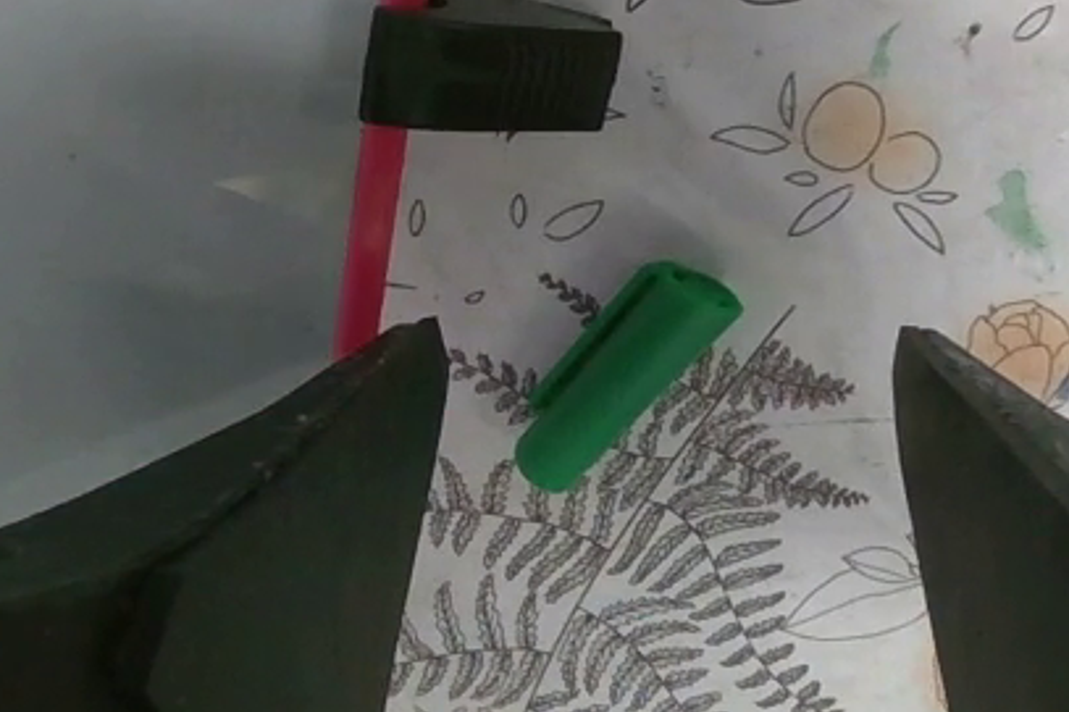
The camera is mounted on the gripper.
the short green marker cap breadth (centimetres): 1.4
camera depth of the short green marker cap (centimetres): 15.8
